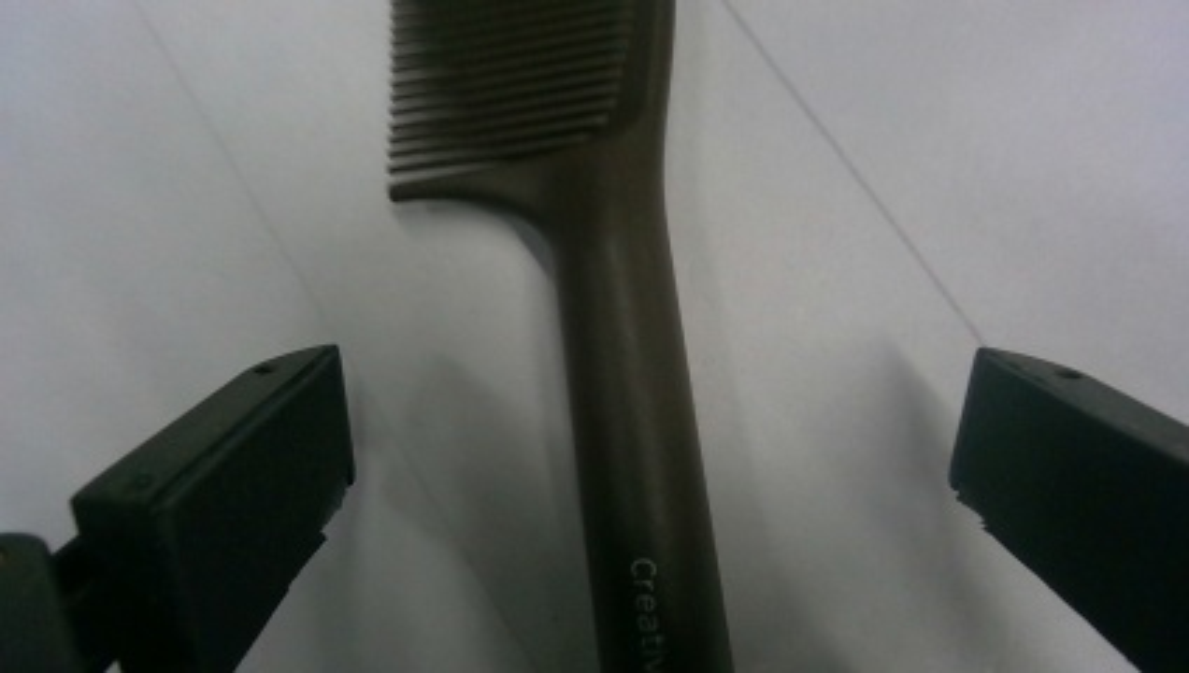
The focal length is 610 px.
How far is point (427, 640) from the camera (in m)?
0.100
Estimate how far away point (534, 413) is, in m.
0.104
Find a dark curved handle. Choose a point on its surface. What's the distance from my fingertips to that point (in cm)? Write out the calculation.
Where the fingertips would meet: at (641, 371), depth ≈ 11.2 cm
Dark curved handle: at (640, 483), depth ≈ 8.6 cm
Ahead = object depth - fingertip depth = 8.6 - 11.2 = -2.6 cm
Right of the fingertips ≈ -0.2 cm
Down from the fingertips ≈ 1.4 cm
Total distance = √(ahead² + right² + down²) = √((-2.6)² + (-0.2)² + 1.4²) = 3.0 cm
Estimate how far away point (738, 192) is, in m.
0.108
